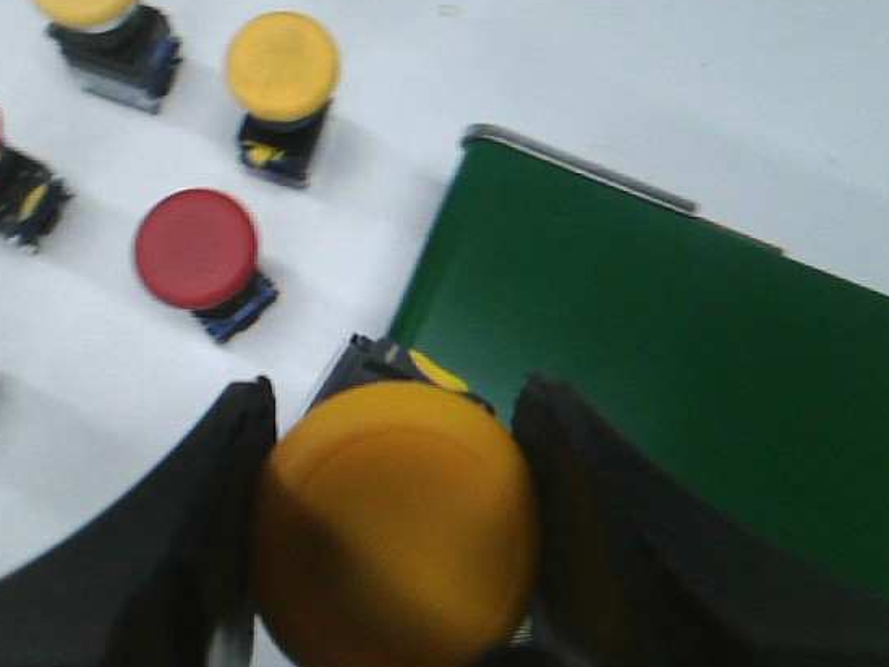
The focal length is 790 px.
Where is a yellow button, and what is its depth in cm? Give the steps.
Position in the image: (284, 59)
Endpoints: (227, 67), (337, 67)
Span in the image = 337 - 227 = 110 px
True span ≈ 3.6 cm
Distance = focal length · true span / span in the image = 790 · 3.6 / 110 = 25.9 cm
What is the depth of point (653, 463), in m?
0.096
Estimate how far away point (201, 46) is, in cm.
34.1
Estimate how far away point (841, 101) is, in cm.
35.7
